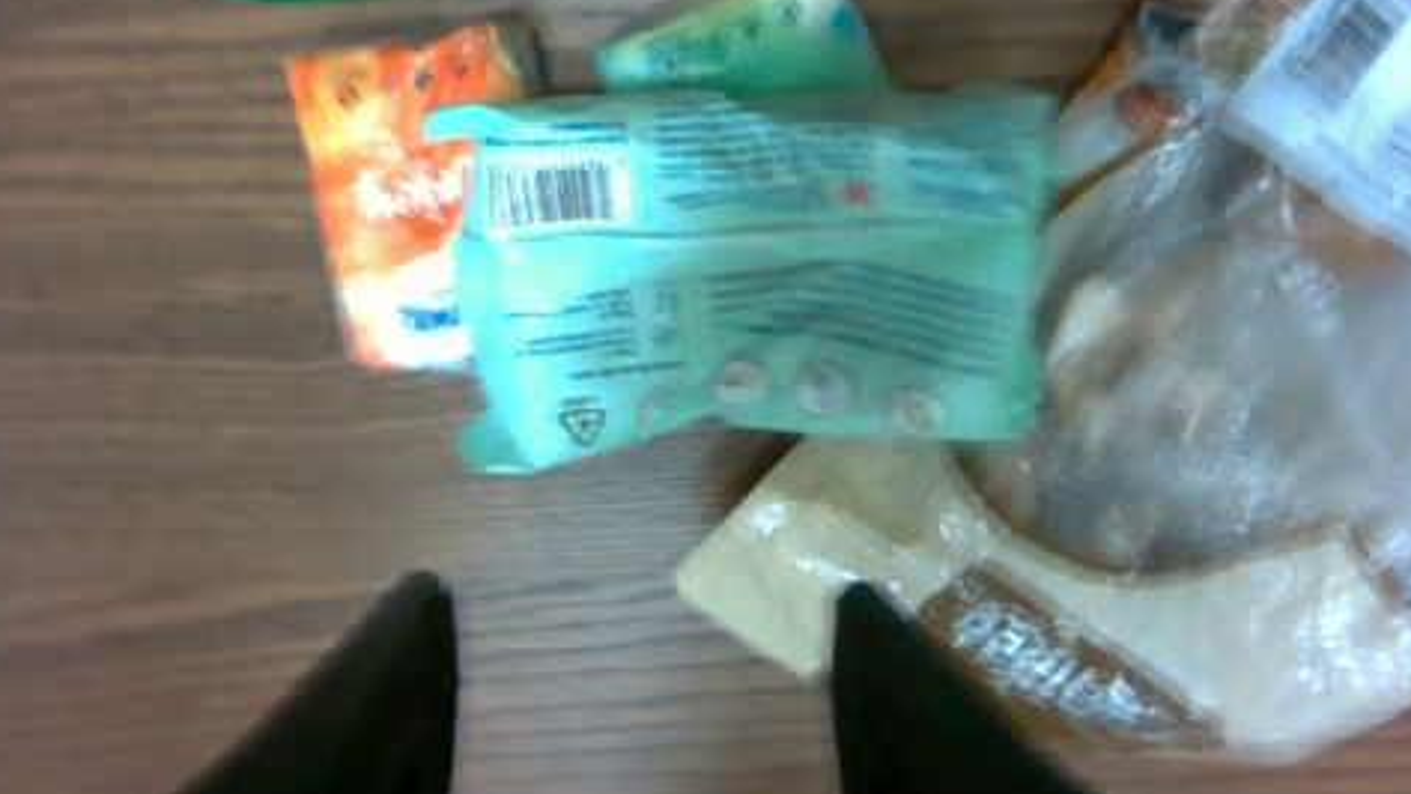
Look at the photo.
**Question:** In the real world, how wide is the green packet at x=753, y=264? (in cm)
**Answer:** 6.0

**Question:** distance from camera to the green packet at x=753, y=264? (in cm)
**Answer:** 17.6

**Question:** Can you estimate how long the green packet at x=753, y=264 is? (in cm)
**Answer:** 10.7

